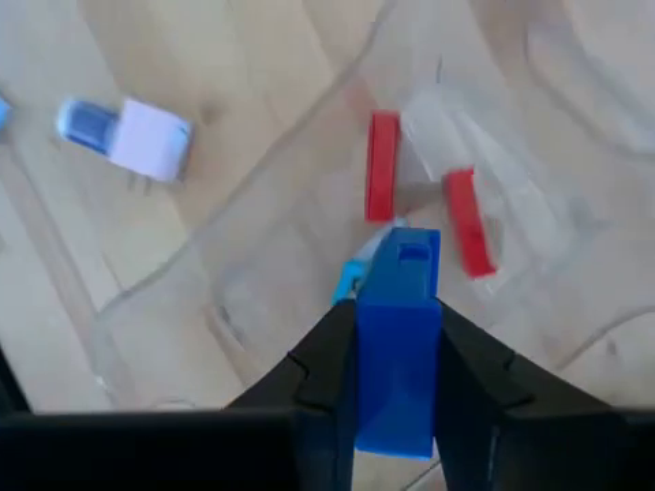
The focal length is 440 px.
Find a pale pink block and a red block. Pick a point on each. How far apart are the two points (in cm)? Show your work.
Pale pink block: at (152, 135), depth ≈ 28.3 cm
Red block: at (385, 130), depth ≈ 24.6 cm
Difference in the image plane ≈ 14.7 cm
Depth difference = 28.3 − 24.6 = 3.7 cm
Straight-line distance = √(difference in the image plane² + depth difference²) = √(14.7² + 3.7²) = 15.2 cm
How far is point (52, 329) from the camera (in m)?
0.334
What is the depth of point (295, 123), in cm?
29.3
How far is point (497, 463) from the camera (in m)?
0.062
